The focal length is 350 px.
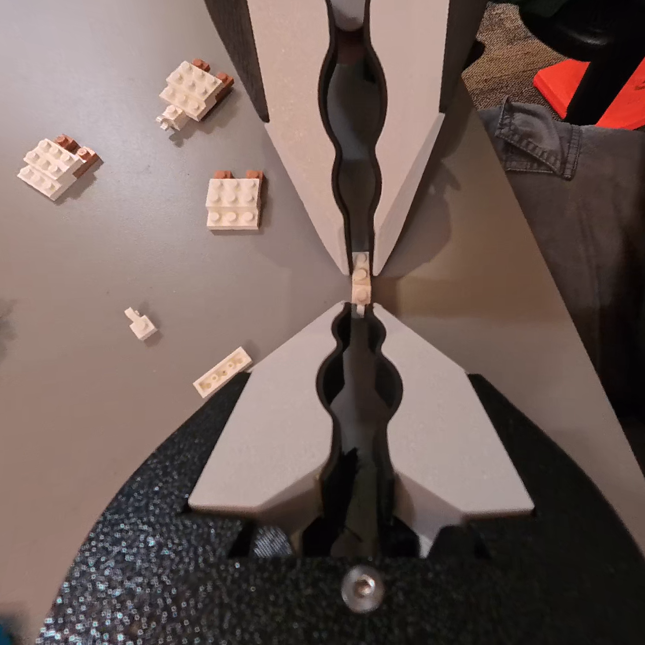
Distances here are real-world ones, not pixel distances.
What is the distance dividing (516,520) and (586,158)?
0.314 m

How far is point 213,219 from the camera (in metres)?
0.178

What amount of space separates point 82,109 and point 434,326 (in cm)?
22.5

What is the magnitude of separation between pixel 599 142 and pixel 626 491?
0.907 feet

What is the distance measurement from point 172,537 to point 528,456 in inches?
2.69

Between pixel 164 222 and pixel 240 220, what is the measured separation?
39 mm

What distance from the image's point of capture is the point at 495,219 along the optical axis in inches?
6.48

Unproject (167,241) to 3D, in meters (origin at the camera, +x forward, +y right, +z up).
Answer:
(0.182, -0.073, 0.038)

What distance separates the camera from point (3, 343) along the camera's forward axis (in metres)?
0.172

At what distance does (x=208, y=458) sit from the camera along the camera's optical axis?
0.242 feet

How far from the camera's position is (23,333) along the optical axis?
0.568 ft

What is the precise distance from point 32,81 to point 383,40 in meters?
0.220

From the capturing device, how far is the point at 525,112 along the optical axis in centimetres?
28.7

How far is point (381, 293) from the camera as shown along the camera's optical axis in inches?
6.25

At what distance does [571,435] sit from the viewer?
0.128m

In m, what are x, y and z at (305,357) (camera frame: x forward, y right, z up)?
(0.102, -0.004, -0.011)

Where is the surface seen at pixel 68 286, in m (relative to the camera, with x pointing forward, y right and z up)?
(0.179, -0.116, 0.015)

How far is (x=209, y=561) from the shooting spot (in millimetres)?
56
